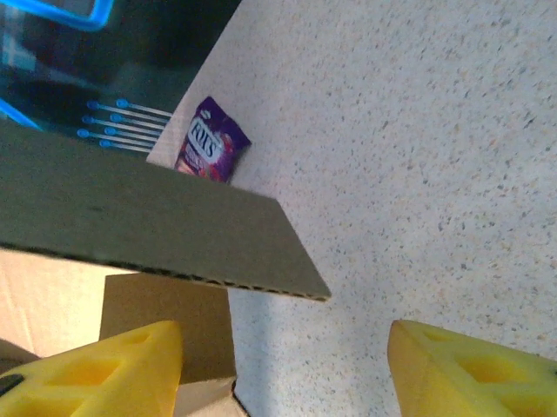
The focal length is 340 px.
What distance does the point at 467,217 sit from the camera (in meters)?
0.24

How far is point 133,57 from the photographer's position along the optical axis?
1.582 feet

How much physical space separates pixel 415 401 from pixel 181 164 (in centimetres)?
46.6

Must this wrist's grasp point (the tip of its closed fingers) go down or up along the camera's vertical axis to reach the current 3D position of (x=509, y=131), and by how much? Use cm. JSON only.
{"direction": "up", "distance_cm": 8.7}

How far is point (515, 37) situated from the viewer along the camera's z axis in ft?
0.71

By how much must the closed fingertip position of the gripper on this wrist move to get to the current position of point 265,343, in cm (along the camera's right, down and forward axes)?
(-1.8, 12.0, 30.5)

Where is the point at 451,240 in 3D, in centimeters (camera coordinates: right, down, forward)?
(12.4, 2.0, 24.5)

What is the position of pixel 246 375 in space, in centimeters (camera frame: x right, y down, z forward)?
(-4.1, 20.6, 42.5)

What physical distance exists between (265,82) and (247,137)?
0.07m

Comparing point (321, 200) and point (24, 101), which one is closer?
point (321, 200)

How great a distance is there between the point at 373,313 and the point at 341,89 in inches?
8.12

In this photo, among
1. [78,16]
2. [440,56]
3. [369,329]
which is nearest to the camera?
[440,56]

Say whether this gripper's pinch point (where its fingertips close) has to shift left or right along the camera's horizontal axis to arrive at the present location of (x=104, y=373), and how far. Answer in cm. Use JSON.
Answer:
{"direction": "left", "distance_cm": 3.9}

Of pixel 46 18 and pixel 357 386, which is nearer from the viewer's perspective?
pixel 357 386

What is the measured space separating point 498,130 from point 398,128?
74 millimetres

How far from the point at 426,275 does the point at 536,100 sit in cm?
13.6

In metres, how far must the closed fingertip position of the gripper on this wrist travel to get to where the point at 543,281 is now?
0.19

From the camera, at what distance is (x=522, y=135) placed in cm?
21.3

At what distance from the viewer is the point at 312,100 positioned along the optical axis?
0.35 m

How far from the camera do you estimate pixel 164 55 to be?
49.3 centimetres

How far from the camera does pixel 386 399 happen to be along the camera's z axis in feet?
0.92

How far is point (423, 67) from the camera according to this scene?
0.26 m

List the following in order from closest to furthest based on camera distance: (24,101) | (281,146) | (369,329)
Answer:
1. (369,329)
2. (281,146)
3. (24,101)

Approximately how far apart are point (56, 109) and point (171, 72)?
18.8 cm

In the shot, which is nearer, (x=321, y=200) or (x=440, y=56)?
(x=440, y=56)

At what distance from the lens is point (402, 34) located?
276 mm

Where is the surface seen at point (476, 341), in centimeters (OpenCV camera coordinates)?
(4.4, 2.9, 7.5)
